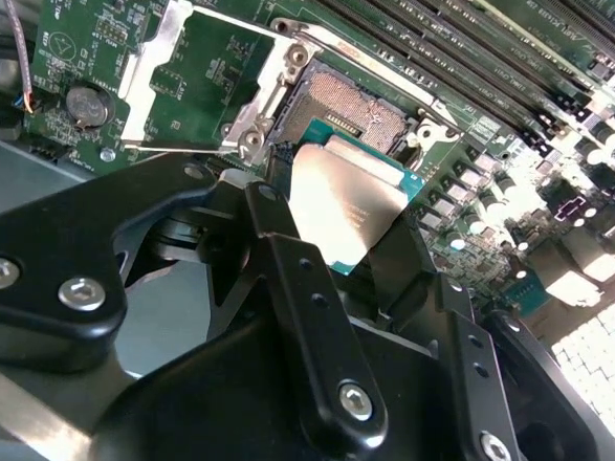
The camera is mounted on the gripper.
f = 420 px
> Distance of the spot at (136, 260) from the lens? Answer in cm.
9.9cm
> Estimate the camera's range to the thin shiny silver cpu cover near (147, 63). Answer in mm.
141mm
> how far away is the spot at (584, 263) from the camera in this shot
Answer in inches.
8.5in
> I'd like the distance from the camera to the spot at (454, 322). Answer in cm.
9.9cm
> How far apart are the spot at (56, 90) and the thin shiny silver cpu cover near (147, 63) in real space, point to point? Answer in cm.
9.4cm
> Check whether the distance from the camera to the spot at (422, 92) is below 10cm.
no
